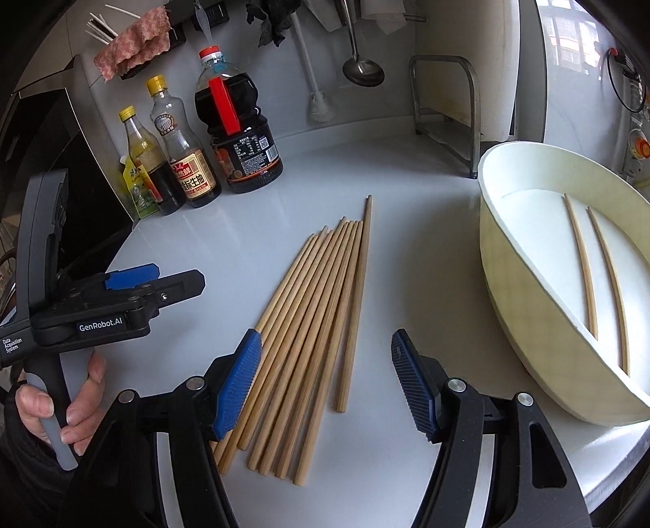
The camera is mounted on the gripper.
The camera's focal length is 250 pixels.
What's the distance from my viewpoint to point 343,363? (in cm) Answer in a sentence.
Answer: The estimated depth of point 343,363 from the camera is 16.4 cm.
What's the distance from my viewpoint to the hanging ladle located at 361,68? (in cm) Answer in a sentence.
Answer: The estimated depth of the hanging ladle located at 361,68 from the camera is 29.9 cm.
What's the distance from my viewpoint to the cream oval tray located at 527,325? (in cm) Answer in a sentence.
Answer: The estimated depth of the cream oval tray located at 527,325 from the camera is 9.9 cm.
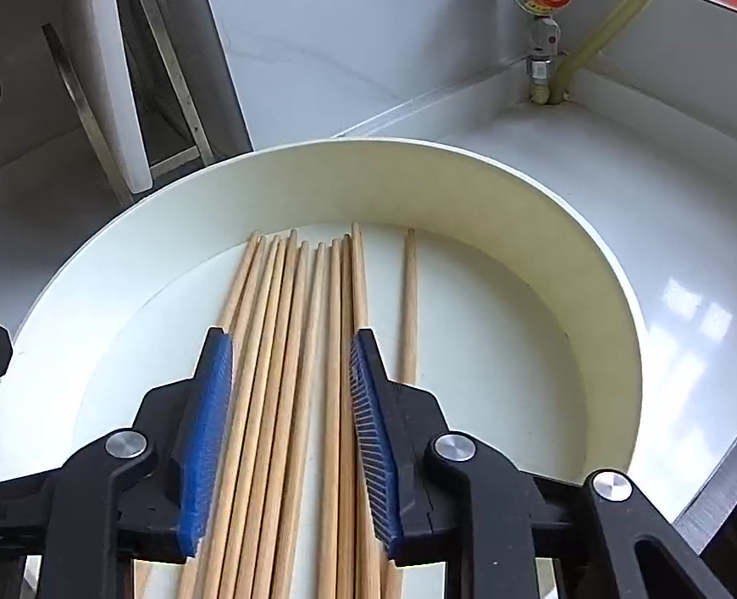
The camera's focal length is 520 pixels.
What's the distance from my viewpoint to the white basin located at 541,193? (in cm) Answer in a sentence.
Answer: The estimated depth of the white basin located at 541,193 from the camera is 24.8 cm.
What's the distance from my viewpoint to point 457,260? (in cm) Answer in a sentence.
Answer: The estimated depth of point 457,260 from the camera is 30.2 cm.
What's the distance from my viewpoint to point 134,490? (in cm) Answer in a sentence.
Answer: The estimated depth of point 134,490 from the camera is 7.2 cm.
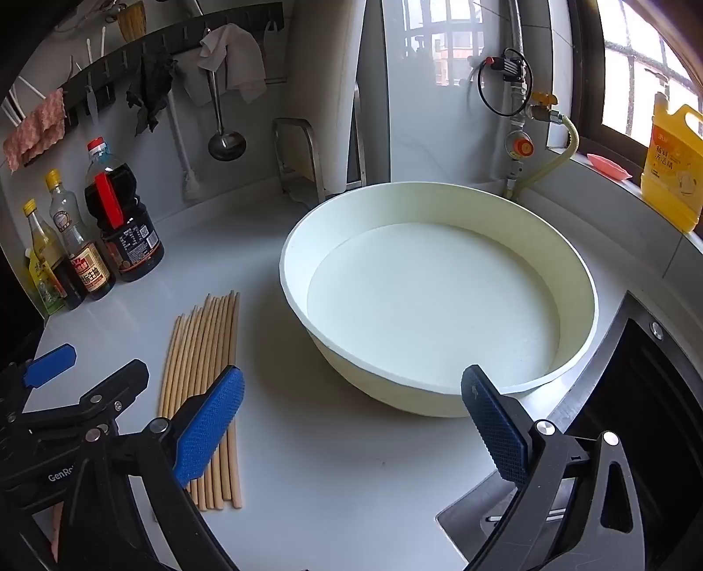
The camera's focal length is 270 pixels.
What's the distance from my viewpoint to point 407,384? (in cm) Answer in a sentence.
Answer: The estimated depth of point 407,384 from the camera is 12.8 cm.
What's the distance from my viewpoint to point 552,232? (in cm) Answer in a sentence.
Answer: The estimated depth of point 552,232 from the camera is 23.4 cm.
What's the distance from my viewpoint to the large pale basin located at 439,298? (in cm) Answer in a sentence.
Answer: The estimated depth of the large pale basin located at 439,298 from the camera is 25.0 cm.
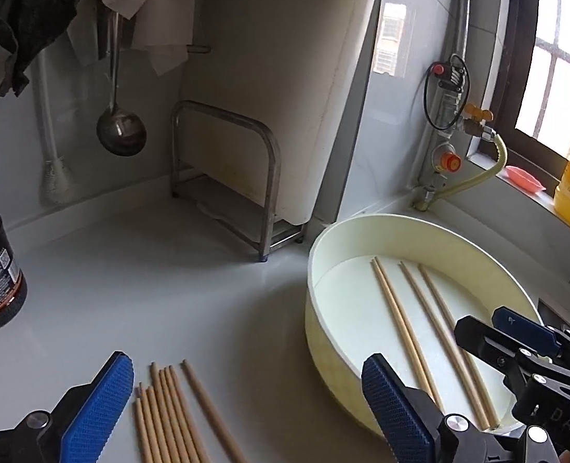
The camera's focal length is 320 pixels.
What's the distance from my viewpoint to the white counter located at 123,296? (in cm) Answer in a sentence.
Answer: The estimated depth of the white counter located at 123,296 from the camera is 31.5 cm.
What's the distance from my viewpoint to point 65,193? (in cm) Answer in a sentence.
Answer: The estimated depth of point 65,193 from the camera is 36.0 cm.
What's the distance from my viewpoint to point 446,271? (in cm) Answer in a sentence.
Answer: The estimated depth of point 446,271 from the camera is 40.3 cm.
